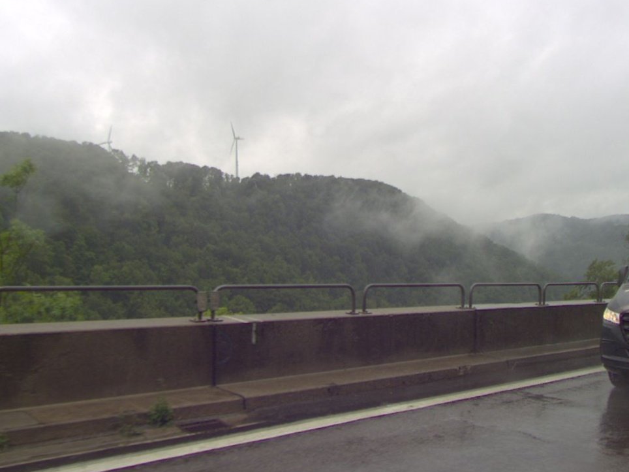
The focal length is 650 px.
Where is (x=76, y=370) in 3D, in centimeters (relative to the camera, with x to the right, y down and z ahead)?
(-236, 128, 632)

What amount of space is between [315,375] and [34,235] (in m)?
6.26

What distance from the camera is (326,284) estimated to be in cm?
870

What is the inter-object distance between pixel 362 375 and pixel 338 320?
79cm

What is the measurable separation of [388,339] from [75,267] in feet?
17.9

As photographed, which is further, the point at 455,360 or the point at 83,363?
the point at 455,360

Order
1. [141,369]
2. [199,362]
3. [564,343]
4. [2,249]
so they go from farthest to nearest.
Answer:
[564,343]
[2,249]
[199,362]
[141,369]

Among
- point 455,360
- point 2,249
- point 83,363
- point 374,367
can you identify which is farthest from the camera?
point 2,249

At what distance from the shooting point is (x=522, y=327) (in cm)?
1149

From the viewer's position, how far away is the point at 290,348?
8.07m

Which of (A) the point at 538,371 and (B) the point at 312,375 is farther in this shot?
(A) the point at 538,371

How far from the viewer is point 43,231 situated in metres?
11.7

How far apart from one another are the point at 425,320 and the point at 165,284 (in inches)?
169

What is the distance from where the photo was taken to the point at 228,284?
7.70m

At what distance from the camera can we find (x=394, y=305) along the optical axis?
32.6ft

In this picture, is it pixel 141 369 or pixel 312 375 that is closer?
pixel 141 369

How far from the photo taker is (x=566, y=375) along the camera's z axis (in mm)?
9458

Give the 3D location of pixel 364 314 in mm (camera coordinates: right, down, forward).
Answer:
(694, 1053, 8938)

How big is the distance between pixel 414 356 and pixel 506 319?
2462 mm

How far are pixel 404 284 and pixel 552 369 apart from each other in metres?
2.62

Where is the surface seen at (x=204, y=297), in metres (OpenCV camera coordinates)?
(-1.27, 0.69, 7.44)

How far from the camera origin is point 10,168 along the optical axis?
33.8ft

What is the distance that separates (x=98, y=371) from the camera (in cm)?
649
